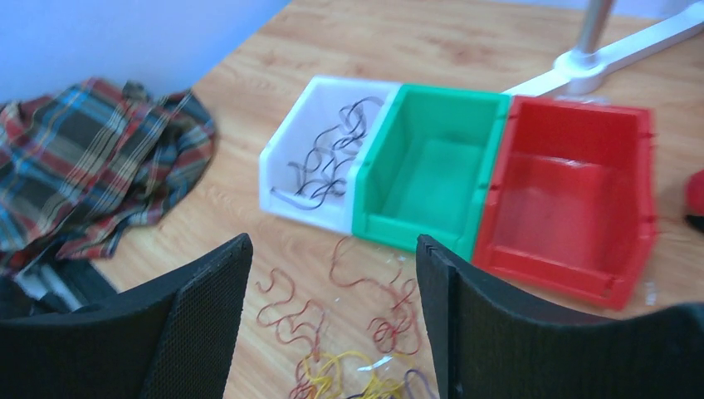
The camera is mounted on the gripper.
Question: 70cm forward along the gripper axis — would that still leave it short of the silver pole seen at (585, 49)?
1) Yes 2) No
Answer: 2) No

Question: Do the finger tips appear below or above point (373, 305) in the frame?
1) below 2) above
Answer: 2) above

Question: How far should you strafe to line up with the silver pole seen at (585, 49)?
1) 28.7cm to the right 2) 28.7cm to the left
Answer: 1) 28.7cm to the right

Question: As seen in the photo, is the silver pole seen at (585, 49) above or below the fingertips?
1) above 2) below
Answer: 1) above

